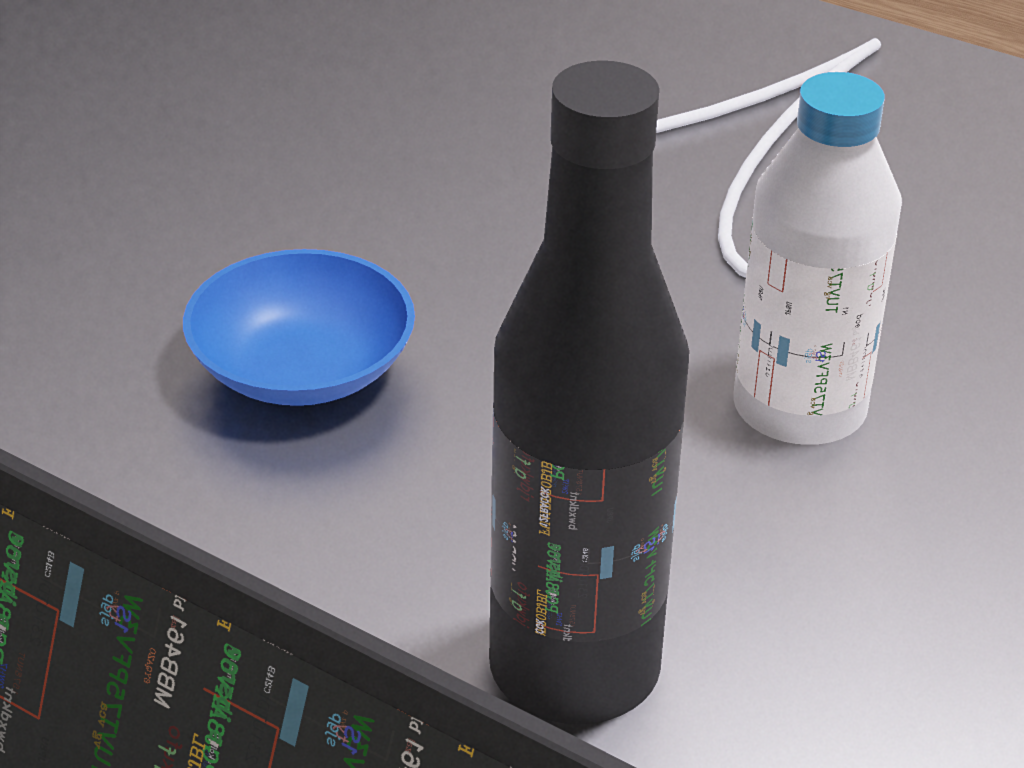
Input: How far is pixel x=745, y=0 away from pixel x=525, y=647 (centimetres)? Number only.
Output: 50.6
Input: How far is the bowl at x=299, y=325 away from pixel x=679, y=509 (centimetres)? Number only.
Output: 18.4
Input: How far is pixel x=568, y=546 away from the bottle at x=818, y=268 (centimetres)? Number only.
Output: 17.3
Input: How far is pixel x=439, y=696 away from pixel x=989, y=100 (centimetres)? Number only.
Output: 66.9
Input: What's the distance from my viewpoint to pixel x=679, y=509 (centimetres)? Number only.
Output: 79.8
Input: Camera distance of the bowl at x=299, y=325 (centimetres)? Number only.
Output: 87.4
